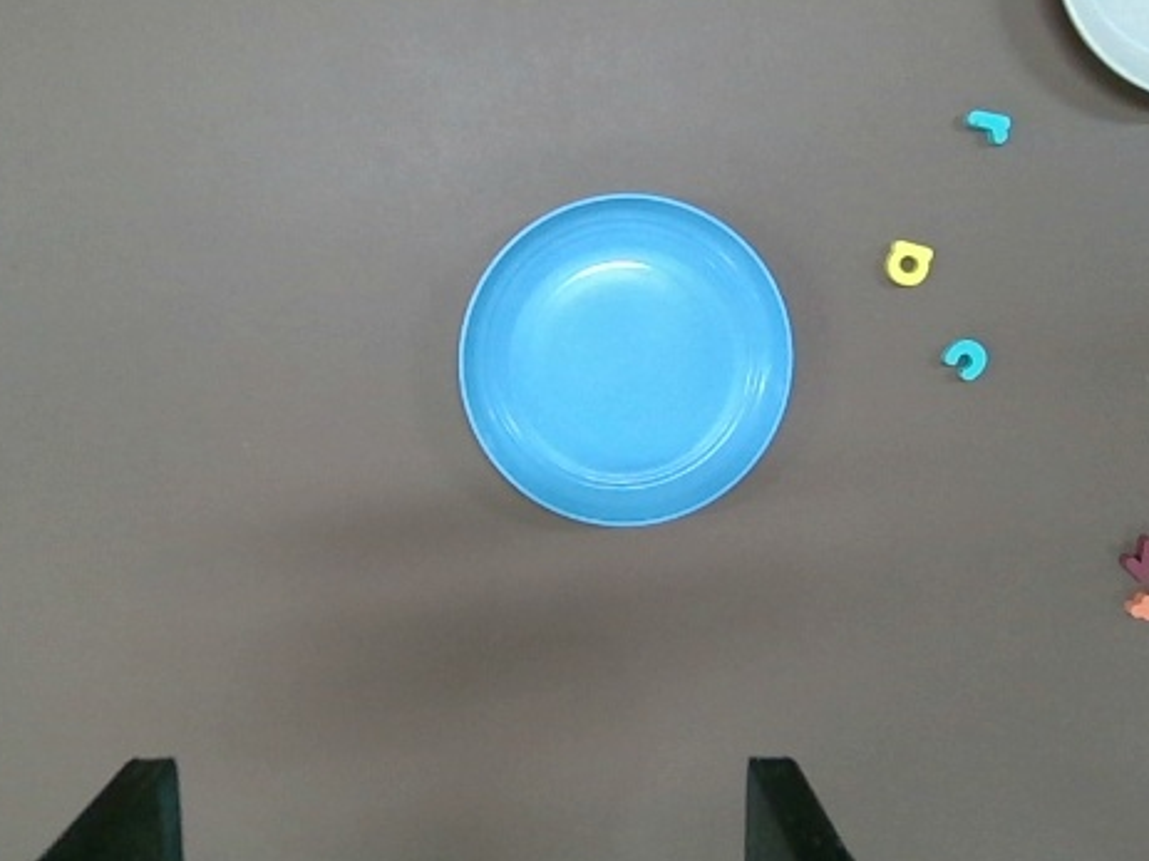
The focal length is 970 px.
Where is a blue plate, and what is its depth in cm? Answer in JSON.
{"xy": [626, 356], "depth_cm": 58.4}
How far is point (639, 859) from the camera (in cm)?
64.5
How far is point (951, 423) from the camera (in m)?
0.600
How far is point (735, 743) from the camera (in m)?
0.632
